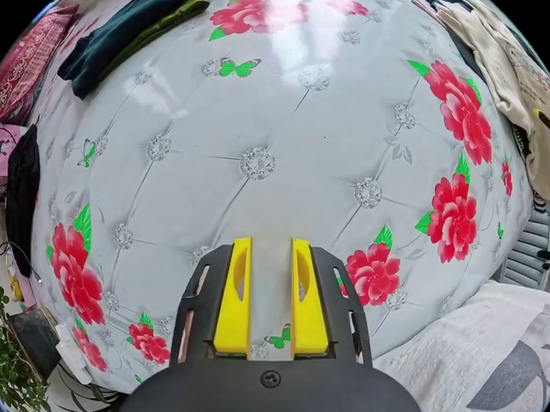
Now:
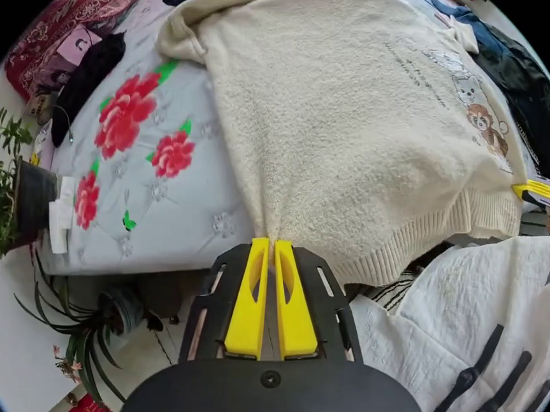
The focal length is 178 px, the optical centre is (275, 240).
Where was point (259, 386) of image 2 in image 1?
on the gripper
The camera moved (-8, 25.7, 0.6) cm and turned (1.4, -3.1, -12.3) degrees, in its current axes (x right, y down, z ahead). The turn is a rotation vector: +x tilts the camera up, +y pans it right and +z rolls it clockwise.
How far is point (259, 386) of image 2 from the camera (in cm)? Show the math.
In image 1: it moves with the camera, so can't triangulate
Depth by eye ≈ 4.4 cm
